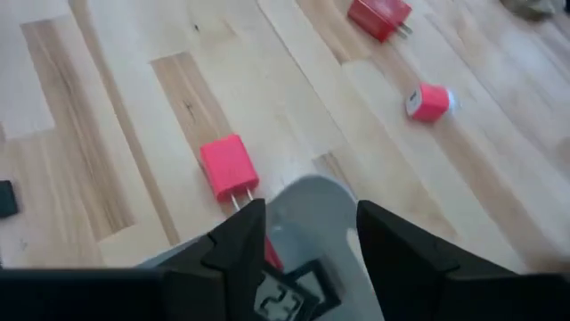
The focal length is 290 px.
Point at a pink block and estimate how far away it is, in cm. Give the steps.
Pixel: (230, 167)
Endpoints: (217, 140), (240, 194)
Size in the image = √((240 − 217)² + (194 − 140)²) = 59 px
Real size ≈ 4.4 cm
Distance = focal length × real size / size in the image = 290 × 4.4 / 59 = 21.6 cm
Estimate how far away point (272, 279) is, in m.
0.181
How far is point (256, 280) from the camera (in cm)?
8.8
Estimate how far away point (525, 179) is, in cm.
29.9
